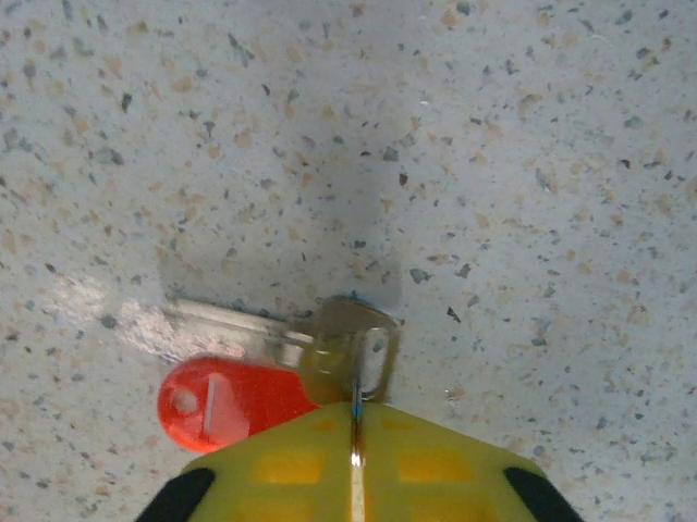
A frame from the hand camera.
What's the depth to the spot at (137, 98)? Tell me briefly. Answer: Close to 3 in.
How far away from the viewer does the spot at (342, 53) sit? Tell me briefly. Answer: About 3 in from the camera.
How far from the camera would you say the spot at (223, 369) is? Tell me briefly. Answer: 4 in, roughly.
